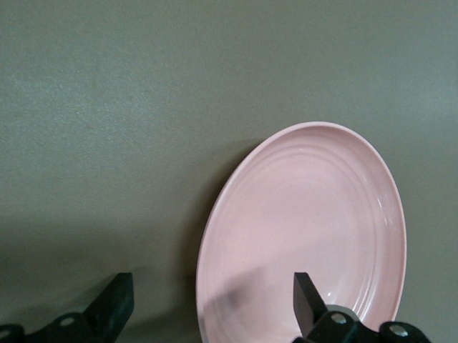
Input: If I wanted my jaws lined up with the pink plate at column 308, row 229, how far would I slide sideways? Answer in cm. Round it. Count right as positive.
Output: 7
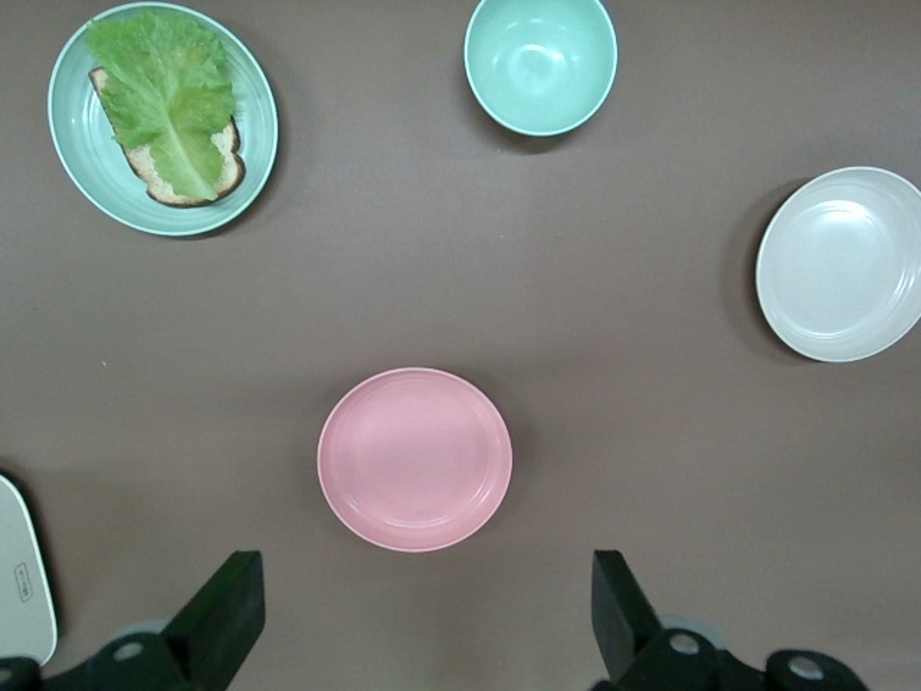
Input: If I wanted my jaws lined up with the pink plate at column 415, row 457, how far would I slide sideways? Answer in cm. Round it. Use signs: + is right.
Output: -4
